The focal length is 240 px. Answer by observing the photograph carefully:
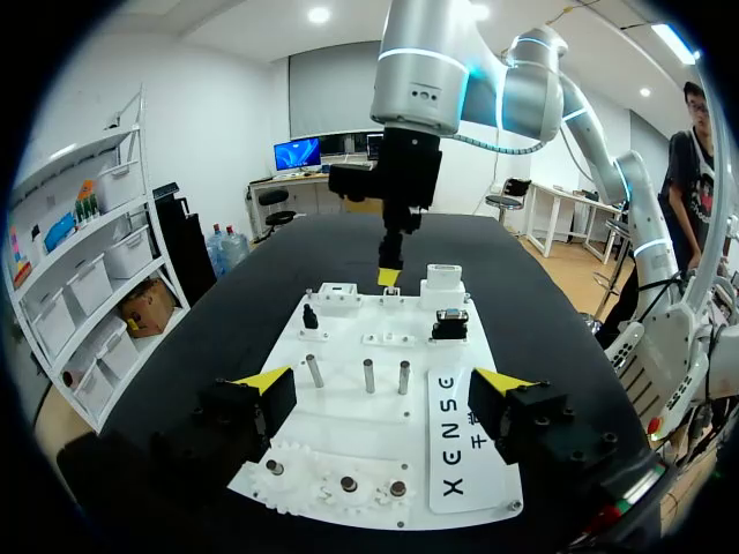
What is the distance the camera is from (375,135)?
2.68 m

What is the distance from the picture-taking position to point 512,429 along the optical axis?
0.223ft

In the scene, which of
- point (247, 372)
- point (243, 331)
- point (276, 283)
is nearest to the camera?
point (247, 372)

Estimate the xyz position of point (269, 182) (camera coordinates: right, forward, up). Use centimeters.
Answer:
(-122.4, 232.4, 109.3)

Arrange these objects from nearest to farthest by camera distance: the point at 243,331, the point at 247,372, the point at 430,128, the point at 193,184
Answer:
1. the point at 430,128
2. the point at 247,372
3. the point at 243,331
4. the point at 193,184

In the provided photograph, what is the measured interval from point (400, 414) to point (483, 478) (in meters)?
0.09

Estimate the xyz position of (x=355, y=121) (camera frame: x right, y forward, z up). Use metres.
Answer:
(-0.342, 2.718, 2.133)

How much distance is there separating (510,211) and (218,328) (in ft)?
10.86

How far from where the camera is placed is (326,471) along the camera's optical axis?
0.14 meters

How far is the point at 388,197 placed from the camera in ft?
0.77

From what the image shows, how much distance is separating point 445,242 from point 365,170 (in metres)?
0.37

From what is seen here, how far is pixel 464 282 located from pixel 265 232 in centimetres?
283.7

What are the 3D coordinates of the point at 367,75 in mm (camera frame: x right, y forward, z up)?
(-174, 2372, 2754)

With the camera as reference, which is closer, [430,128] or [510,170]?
[430,128]

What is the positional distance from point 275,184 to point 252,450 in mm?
2743

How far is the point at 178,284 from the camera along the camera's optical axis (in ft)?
3.82

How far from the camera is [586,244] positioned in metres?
2.60

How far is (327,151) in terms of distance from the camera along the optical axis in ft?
9.66

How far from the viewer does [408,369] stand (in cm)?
19.4

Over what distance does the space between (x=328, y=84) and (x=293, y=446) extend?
3721 mm

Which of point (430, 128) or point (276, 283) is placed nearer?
point (430, 128)

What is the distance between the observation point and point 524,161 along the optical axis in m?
2.43

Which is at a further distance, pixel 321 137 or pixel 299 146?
pixel 321 137
